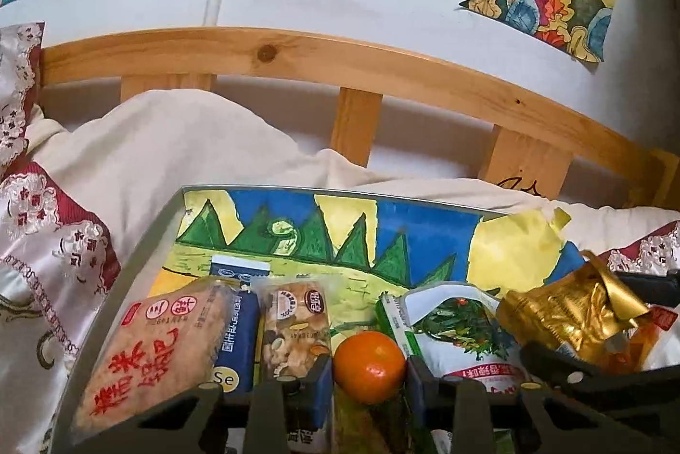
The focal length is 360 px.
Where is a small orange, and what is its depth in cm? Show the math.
Position in the image: (368, 363)
Endpoints: (344, 341), (396, 393)
Apparent span = √((396 − 344)² + (393 − 341)²) = 74 px
Physical span ≈ 3.1 cm
Depth = focal length × physical span ÷ apparent span = 360 × 3.1 ÷ 74 = 15.1 cm
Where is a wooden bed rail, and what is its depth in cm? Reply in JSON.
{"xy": [536, 139], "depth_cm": 38.2}
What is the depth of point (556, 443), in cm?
6.1
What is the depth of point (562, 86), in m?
0.405
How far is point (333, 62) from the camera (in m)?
0.321
